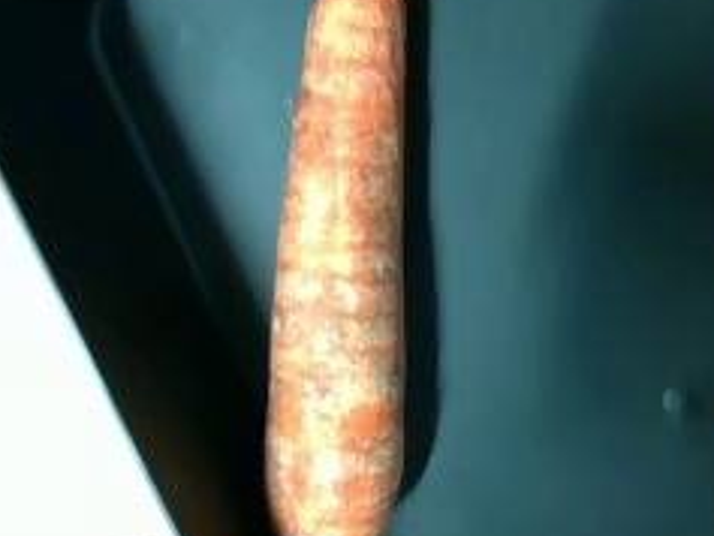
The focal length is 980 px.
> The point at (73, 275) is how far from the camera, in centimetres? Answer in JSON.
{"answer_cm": 17.0}
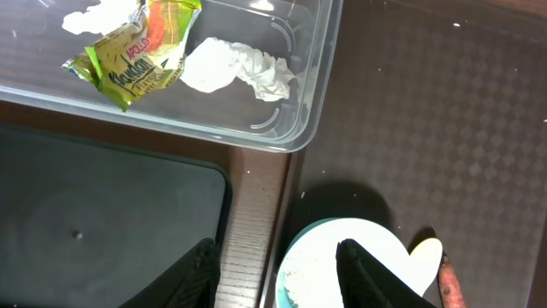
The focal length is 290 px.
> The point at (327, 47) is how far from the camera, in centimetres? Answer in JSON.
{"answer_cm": 17.6}
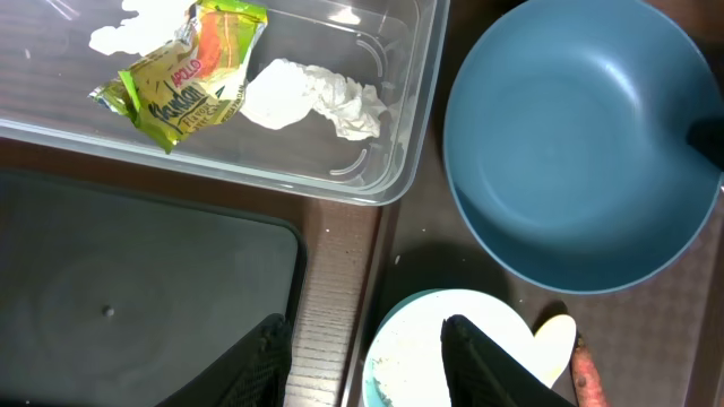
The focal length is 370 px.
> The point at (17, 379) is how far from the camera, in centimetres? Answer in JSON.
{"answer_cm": 25.9}
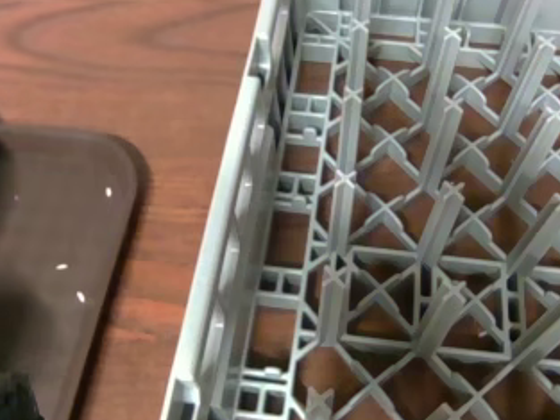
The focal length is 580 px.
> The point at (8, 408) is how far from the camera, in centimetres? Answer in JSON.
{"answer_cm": 8.7}
